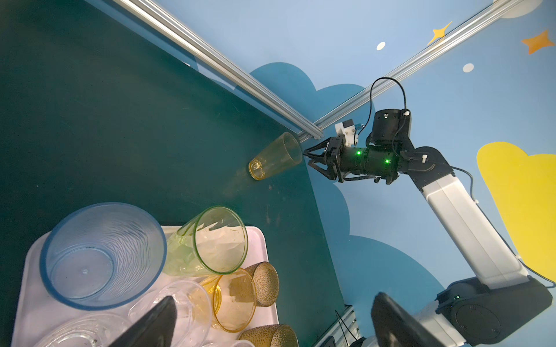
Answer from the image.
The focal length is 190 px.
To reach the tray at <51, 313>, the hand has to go left.
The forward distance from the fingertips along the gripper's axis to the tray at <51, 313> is 2.9 inches.
